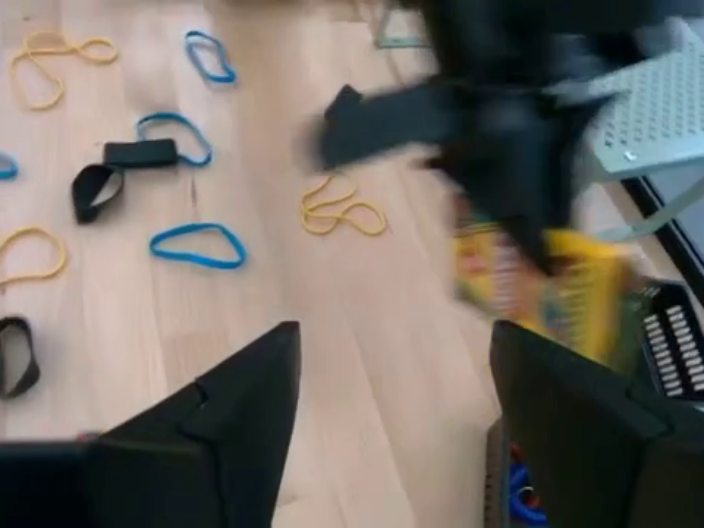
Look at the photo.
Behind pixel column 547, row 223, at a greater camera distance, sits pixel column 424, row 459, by 14.0cm.
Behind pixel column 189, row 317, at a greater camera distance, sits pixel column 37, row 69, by 7.1cm.
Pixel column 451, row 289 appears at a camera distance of 42.6cm.
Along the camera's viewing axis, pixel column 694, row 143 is 36.2cm out.
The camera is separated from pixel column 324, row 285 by 39.6cm.
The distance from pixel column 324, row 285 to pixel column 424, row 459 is 15.4cm.
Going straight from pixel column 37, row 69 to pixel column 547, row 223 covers 45.6cm.
